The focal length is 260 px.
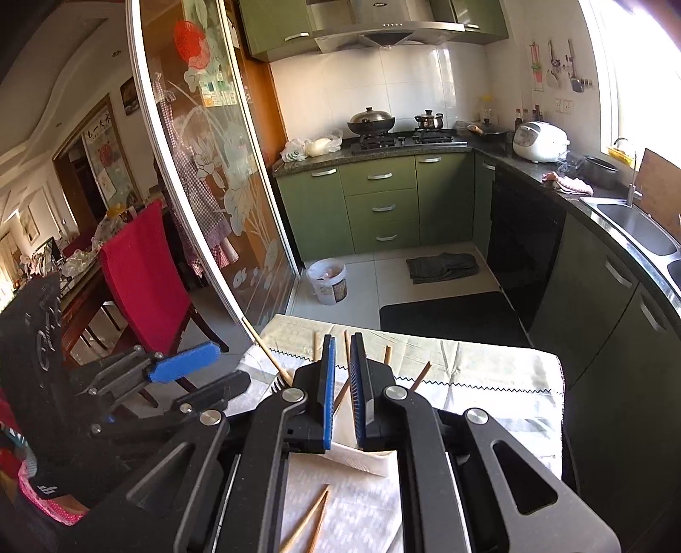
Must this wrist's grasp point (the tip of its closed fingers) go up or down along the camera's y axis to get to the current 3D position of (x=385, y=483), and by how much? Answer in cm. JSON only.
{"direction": "down", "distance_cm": 23.2}

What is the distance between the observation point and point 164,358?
0.153m

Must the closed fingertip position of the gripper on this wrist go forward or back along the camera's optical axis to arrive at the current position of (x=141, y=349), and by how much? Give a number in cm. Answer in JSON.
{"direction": "forward", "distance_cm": 3.5}

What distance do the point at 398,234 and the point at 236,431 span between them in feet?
5.790

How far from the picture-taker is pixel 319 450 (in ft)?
0.217

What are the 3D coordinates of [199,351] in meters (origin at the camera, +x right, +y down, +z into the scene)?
(-0.102, 0.052, 0.170)

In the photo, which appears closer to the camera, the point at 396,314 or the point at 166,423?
the point at 166,423

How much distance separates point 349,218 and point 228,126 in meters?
0.955

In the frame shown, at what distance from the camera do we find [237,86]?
106.4cm

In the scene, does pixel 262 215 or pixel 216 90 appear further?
pixel 262 215

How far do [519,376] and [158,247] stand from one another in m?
1.266

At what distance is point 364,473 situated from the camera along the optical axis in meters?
0.285

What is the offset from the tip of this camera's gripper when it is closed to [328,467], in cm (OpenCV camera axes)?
(-1.5, 22.6, 17.2)

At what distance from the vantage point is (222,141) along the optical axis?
97.5 cm

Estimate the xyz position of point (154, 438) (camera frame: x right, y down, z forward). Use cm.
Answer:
(-9.5, 8.2, 9.2)

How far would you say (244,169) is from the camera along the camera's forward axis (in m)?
1.201

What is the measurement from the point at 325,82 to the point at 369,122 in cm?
58.6

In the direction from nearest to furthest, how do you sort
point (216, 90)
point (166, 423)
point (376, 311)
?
point (166, 423) → point (216, 90) → point (376, 311)

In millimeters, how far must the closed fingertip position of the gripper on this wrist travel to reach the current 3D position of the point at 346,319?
1405

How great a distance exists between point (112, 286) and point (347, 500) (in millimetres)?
916

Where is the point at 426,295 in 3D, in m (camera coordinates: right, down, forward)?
(0.533, 0.088, 1.532)

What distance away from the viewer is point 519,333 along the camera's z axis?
1.100 meters

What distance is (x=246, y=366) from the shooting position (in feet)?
1.558

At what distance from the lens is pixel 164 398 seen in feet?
3.996

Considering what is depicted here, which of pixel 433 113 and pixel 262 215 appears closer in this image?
pixel 262 215

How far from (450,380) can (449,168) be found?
4.678 ft

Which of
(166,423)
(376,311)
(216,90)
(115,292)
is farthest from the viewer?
(376,311)
